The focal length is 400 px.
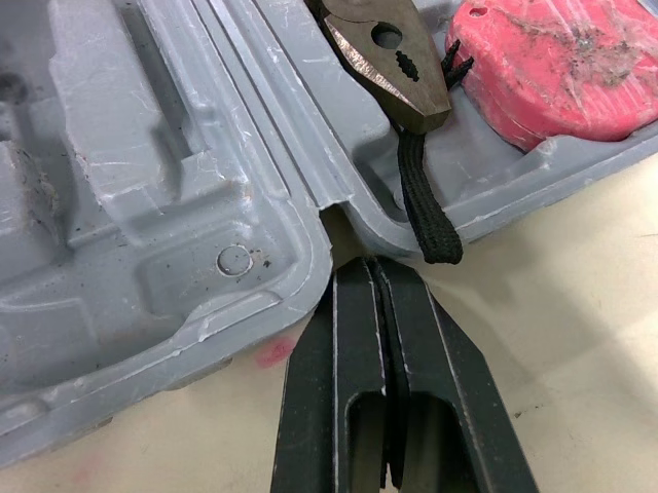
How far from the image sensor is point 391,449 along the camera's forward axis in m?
0.064

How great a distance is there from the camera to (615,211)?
11.1cm

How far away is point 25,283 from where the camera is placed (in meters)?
0.087

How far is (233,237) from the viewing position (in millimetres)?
93

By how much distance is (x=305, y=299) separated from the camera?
0.253ft

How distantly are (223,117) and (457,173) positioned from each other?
5.9cm

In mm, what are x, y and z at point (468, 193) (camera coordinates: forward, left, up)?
(99, -34, 13)

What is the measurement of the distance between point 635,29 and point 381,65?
71 mm

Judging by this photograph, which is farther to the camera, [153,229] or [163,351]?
[153,229]

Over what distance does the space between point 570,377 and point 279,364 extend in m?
0.070

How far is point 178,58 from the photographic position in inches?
3.98

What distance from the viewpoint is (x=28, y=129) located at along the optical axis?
0.320 feet

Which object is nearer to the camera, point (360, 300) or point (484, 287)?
point (360, 300)

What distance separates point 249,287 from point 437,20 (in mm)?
93

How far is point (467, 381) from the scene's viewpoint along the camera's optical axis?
6.1cm

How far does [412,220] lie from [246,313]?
4.0 cm

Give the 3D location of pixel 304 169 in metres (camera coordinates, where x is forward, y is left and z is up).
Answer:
(0.091, 0.006, 0.017)

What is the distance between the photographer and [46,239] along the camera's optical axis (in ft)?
0.283

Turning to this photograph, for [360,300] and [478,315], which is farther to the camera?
[478,315]

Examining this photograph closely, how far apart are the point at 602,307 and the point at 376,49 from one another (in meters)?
0.088

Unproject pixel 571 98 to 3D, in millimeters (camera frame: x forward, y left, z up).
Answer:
(100, -60, 37)
